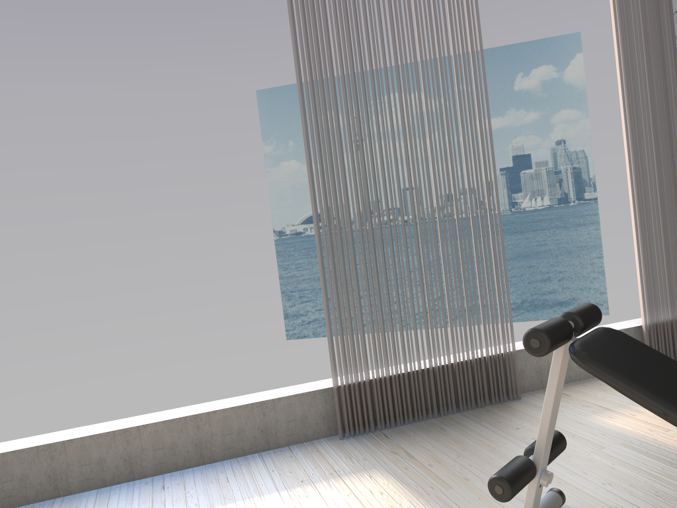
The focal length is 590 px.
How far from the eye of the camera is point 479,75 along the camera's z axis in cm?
329

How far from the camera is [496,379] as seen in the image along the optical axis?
342cm

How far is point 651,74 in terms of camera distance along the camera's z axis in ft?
12.0

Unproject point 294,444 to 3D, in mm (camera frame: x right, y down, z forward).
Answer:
(-230, 994, 3065)

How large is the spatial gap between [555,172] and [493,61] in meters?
6.69

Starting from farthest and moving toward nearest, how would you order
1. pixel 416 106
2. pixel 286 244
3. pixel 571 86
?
pixel 286 244 → pixel 571 86 → pixel 416 106

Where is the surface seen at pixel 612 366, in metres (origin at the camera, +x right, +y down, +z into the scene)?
(0.73, 0.30, 1.57)

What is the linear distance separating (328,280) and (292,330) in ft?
105

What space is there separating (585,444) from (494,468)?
469mm

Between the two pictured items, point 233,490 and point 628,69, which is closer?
point 233,490

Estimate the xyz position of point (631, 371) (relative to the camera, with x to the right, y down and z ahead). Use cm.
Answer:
(79, 32, 158)

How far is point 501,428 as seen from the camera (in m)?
2.95

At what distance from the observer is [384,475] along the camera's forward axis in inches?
100

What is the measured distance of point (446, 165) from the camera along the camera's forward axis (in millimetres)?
3236

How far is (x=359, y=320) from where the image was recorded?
3.09 meters

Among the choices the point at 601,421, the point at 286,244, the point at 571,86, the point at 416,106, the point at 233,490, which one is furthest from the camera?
the point at 286,244

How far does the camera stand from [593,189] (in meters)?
30.4

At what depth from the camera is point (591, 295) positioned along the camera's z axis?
30.8m

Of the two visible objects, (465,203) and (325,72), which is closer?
(325,72)

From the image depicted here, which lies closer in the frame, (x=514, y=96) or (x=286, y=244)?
(x=514, y=96)

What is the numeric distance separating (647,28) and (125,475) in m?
3.93

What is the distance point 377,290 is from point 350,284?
159 millimetres

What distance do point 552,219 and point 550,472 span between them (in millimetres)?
31032
